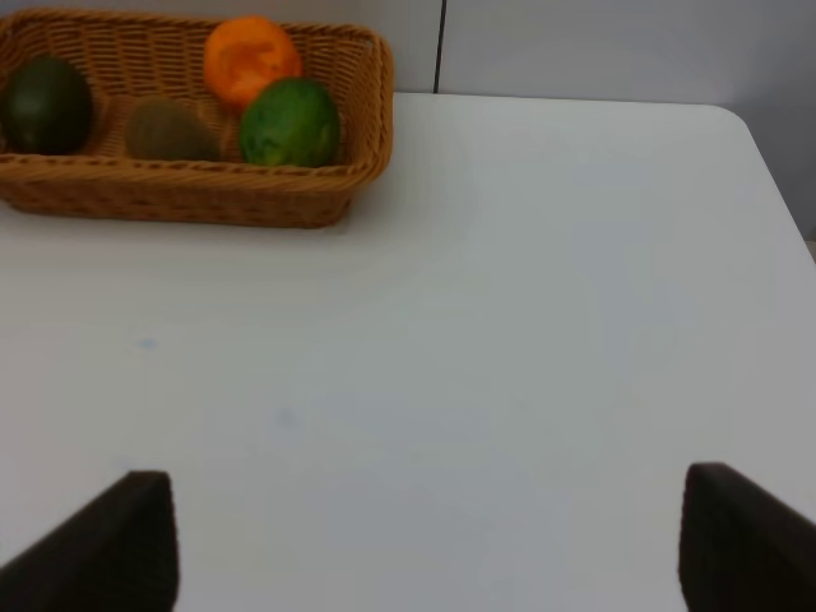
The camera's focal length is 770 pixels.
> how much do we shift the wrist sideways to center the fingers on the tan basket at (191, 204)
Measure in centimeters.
Looks like 13.5 centimeters left.
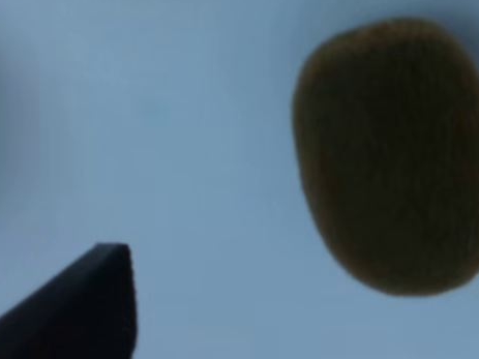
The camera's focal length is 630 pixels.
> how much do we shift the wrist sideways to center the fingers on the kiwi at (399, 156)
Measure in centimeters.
Looks like 1.9 centimeters right.
